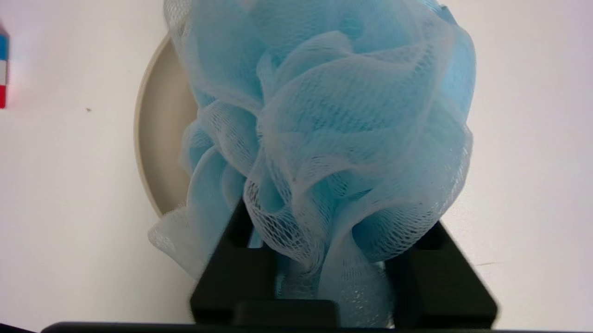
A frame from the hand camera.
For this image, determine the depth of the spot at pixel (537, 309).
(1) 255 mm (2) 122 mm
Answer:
1
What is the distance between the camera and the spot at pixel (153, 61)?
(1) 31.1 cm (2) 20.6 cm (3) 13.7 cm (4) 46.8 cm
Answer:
2
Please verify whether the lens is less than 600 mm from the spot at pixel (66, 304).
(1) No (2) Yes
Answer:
2
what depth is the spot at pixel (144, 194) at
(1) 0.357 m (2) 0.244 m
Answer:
2
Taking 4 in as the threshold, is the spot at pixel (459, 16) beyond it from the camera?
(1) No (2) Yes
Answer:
2
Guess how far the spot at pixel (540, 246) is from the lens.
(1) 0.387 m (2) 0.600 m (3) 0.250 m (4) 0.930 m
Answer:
3
